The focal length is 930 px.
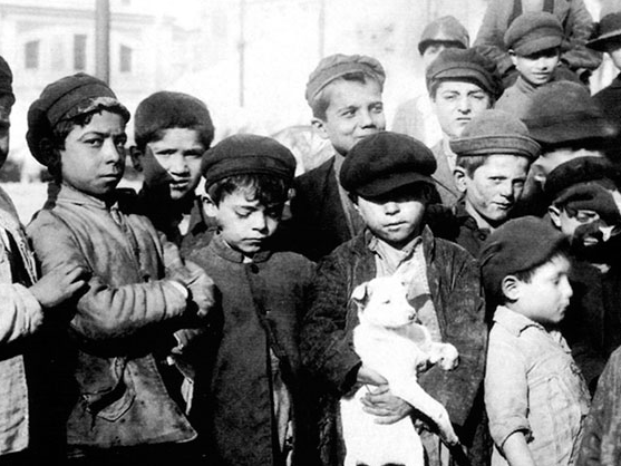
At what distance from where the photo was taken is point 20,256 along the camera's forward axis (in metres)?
3.12

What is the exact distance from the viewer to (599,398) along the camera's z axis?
2.99m

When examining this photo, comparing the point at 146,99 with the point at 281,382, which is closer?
the point at 281,382

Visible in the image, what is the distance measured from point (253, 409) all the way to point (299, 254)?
63 cm

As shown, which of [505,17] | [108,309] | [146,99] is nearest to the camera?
[108,309]

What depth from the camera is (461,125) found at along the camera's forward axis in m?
4.52

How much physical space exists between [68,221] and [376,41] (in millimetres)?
18278

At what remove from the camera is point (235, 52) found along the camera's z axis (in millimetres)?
28702

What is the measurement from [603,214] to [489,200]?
460 mm

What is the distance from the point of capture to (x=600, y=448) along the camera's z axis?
115 inches

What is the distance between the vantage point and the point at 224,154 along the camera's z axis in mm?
3568

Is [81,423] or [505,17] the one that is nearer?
[81,423]

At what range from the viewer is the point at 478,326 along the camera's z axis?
10.6ft

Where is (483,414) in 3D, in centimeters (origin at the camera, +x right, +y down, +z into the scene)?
(62, 65, 328)

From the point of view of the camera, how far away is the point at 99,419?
3134 millimetres

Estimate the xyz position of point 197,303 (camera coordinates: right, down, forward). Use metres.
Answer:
(-0.39, 0.24, 3.24)

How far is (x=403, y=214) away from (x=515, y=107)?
194 cm

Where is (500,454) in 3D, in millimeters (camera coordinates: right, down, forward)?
(671, 784, 3260)

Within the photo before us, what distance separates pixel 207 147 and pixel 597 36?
275 cm

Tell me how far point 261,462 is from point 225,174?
107 centimetres

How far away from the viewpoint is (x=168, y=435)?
124 inches

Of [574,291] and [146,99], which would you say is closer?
[574,291]

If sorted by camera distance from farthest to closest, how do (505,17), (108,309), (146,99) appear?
(505,17)
(146,99)
(108,309)
